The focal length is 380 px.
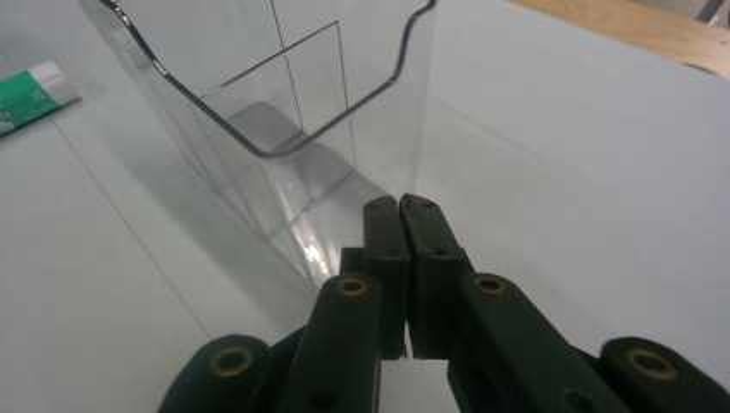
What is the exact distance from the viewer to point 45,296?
0.544 ft

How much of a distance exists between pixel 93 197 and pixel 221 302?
0.102 metres

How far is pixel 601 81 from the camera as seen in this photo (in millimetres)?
227

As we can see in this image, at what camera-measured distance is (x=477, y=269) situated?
0.529 ft

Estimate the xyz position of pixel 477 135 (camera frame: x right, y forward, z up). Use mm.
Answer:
(63, 207, 39)

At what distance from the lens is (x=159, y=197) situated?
0.638ft

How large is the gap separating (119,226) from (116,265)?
0.023 meters

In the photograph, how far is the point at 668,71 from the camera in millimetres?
229

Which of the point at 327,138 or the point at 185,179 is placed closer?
the point at 327,138

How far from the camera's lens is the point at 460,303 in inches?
2.75

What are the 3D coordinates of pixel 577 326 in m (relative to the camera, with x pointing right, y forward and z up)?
(0.083, 0.146, -0.047)

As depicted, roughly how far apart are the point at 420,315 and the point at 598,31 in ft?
1.040

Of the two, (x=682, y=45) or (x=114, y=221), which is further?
(x=682, y=45)

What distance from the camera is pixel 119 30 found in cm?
12.4

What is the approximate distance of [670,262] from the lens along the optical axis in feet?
0.520

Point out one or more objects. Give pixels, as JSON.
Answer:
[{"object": "clear plastic holder", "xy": [284, 112]}]

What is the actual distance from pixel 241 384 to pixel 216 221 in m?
0.145

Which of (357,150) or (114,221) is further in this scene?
(114,221)
